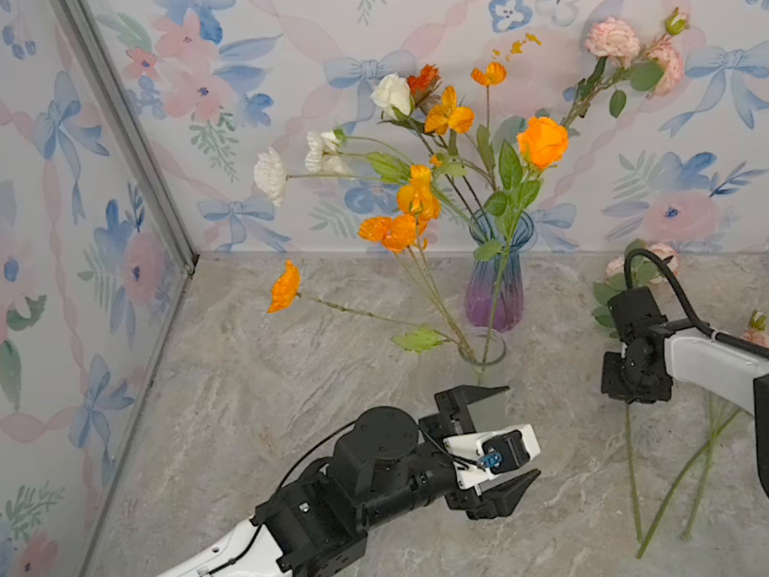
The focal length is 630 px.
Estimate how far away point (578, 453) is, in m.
0.977
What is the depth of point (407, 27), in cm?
93.4
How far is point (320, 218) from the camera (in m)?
1.201
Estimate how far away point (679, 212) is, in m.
1.201
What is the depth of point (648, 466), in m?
0.965
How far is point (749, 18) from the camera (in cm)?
91.1
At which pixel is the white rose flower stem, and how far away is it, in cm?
(390, 93), 83.8 cm
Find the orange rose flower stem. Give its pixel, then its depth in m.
(544, 141), 0.780 m
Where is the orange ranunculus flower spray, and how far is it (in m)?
(399, 233), 0.717 m
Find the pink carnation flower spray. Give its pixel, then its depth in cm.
(653, 65), 93.1 cm
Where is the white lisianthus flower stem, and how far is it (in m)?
(329, 152), 0.814 m
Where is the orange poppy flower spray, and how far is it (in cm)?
(445, 118), 87.5 cm
